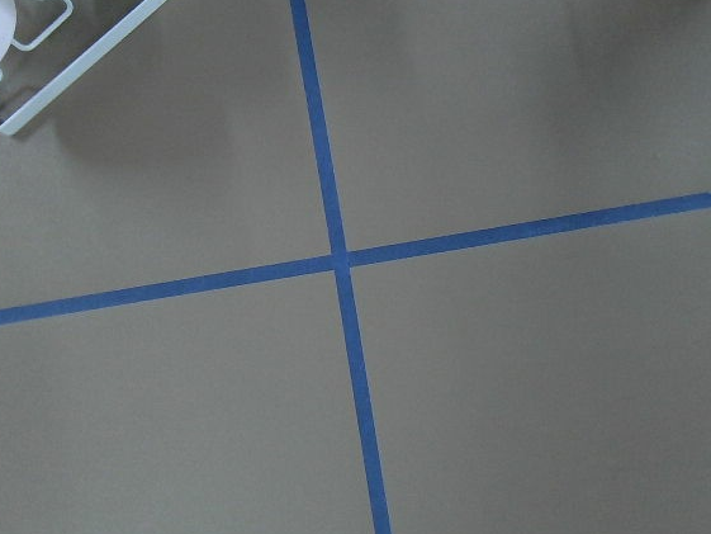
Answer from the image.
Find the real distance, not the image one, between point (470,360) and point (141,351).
The straight-line distance between point (470,360) and point (141,351) is 20.8 centimeters.

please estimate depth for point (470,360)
From the look of it, point (470,360) is 36.6 centimeters from the camera.

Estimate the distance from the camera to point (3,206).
Point (3,206) lies at roughly 38.2 centimeters from the camera.

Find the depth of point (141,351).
The distance from the camera to point (141,351) is 37.4 centimeters.

